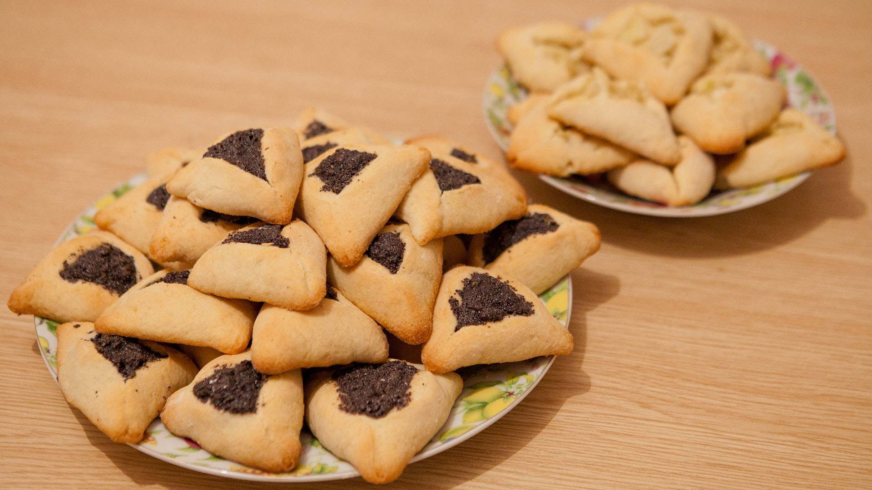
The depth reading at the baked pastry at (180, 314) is 37.7 centimeters.
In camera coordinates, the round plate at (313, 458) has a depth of 36.4 centimeters.
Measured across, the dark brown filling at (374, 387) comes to 3.2 centimeters.
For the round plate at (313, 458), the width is 20.7 centimeters.
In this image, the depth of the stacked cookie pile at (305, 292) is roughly 36.9 centimeters.
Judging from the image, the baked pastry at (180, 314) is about 6.6 centimeters long.
